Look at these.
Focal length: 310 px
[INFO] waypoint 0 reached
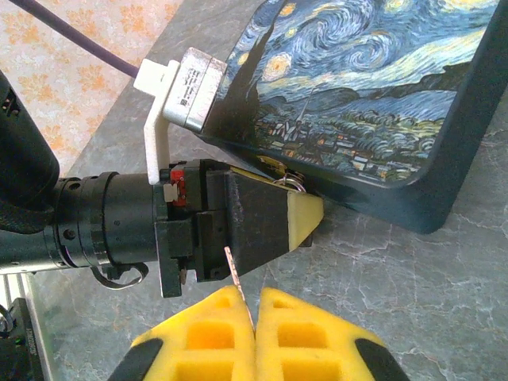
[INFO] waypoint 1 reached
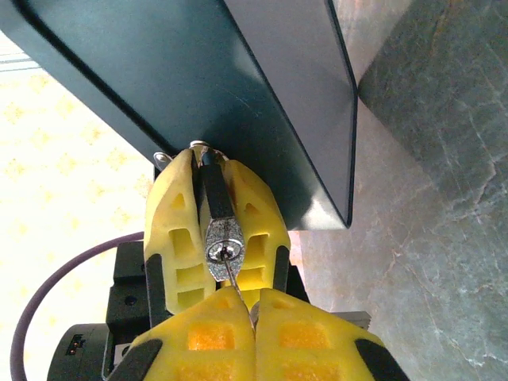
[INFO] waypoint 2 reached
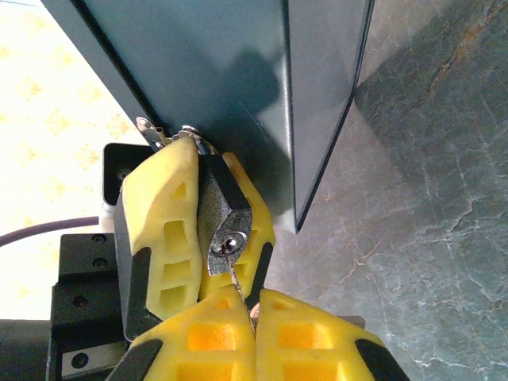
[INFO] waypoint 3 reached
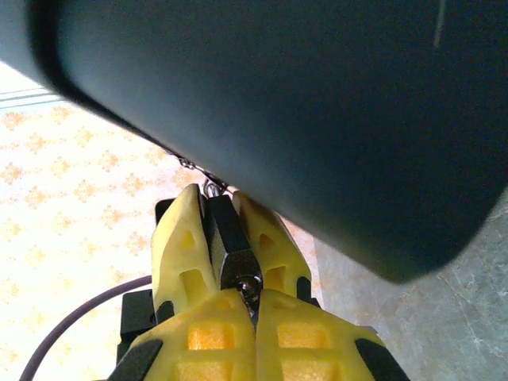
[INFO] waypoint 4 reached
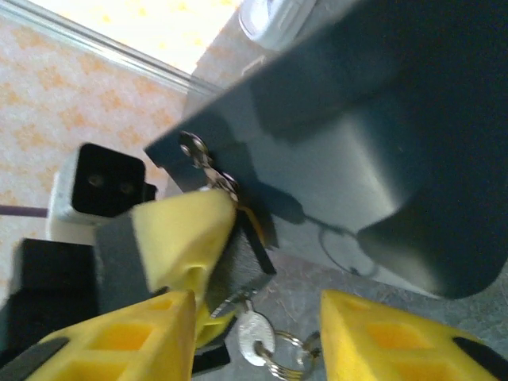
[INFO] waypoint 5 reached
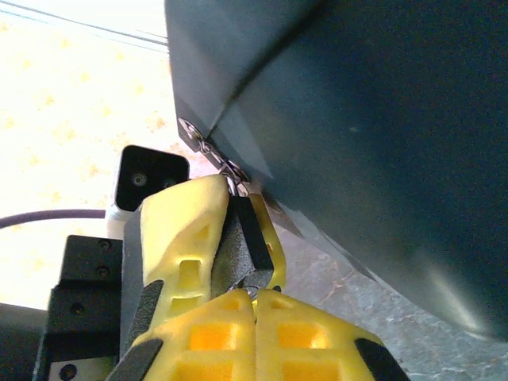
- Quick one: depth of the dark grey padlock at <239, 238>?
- 0.093 metres
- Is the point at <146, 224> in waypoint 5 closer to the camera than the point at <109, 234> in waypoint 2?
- Yes
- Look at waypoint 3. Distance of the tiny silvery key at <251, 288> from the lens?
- 0.090 metres
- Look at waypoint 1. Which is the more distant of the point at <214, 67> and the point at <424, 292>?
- The point at <424, 292>
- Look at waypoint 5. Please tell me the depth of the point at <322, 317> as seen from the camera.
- 0.072 metres
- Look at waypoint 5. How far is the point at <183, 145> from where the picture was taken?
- 0.755 metres
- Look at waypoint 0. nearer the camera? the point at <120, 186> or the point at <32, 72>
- The point at <120, 186>
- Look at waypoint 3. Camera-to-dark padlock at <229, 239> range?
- 0.088 metres
